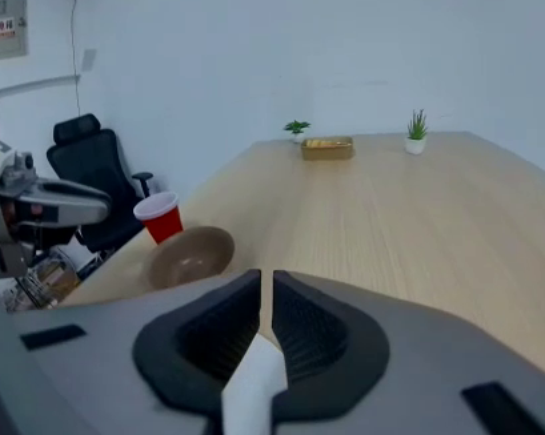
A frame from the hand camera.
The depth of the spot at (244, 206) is 42 centimetres.
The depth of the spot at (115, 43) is 82 centimetres.
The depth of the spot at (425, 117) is 68 centimetres.
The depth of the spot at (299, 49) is 68 centimetres.
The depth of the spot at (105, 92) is 106 centimetres.
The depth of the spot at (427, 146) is 56 centimetres.
